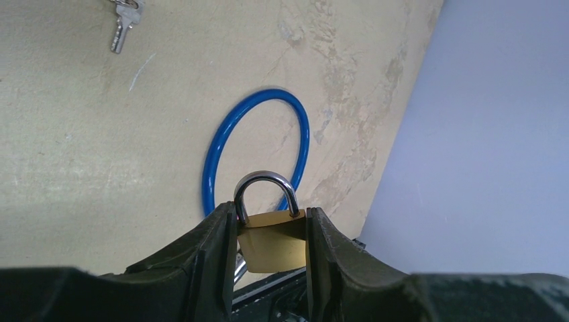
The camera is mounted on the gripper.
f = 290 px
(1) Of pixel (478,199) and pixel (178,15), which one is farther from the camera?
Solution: Pixel (478,199).
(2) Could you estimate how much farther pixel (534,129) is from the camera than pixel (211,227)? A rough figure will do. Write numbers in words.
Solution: Twenty inches.
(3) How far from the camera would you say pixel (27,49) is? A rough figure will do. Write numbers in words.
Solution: Seven inches.
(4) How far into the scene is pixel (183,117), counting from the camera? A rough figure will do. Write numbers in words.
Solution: Ten inches.
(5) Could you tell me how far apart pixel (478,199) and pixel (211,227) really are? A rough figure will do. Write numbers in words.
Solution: Twenty-eight inches.
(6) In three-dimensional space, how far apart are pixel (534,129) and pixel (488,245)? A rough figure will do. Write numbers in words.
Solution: Eleven inches.
